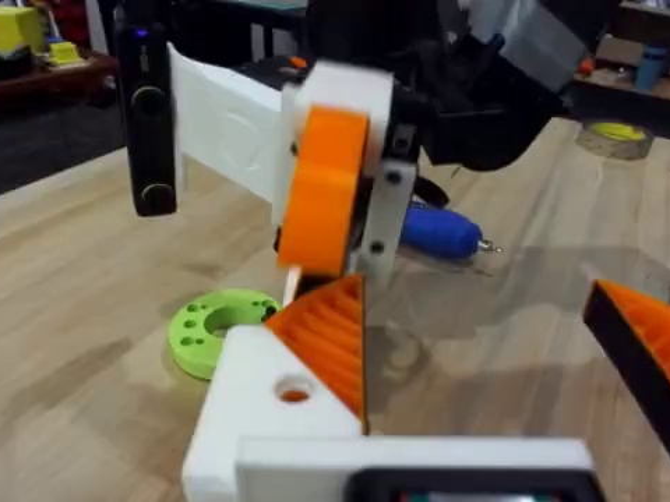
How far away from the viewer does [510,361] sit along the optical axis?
1.287 ft

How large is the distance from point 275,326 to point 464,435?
8.96 inches

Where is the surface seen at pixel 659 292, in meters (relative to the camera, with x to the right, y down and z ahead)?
(0.310, 0.039, 0.471)

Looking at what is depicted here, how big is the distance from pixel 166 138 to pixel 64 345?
194 mm

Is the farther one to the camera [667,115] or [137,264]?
[667,115]

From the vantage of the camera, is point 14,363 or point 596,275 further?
point 596,275

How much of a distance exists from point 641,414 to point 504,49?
0.881 ft

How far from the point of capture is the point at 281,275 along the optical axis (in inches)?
18.94

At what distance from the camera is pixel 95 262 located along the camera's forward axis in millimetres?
491

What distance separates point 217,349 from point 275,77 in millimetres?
586

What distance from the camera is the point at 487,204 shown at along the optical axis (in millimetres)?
613

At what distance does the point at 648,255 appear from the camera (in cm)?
52.5

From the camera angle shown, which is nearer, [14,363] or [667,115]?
[14,363]

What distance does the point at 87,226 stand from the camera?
1.785 feet

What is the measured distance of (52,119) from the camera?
10.884 feet

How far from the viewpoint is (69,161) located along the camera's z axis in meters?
2.782

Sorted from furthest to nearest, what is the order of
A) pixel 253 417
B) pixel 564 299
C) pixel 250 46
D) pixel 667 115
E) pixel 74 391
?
pixel 250 46 → pixel 667 115 → pixel 564 299 → pixel 74 391 → pixel 253 417

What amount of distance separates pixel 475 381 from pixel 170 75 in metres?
0.292

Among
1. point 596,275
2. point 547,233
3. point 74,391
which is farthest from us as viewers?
point 547,233

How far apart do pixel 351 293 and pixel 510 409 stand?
0.763 ft

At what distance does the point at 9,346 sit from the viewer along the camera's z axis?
395 millimetres

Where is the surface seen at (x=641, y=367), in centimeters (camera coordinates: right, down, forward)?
(9.8, 3.7, 15.8)

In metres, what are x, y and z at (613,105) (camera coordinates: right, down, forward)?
(1.105, -0.579, 1.975)
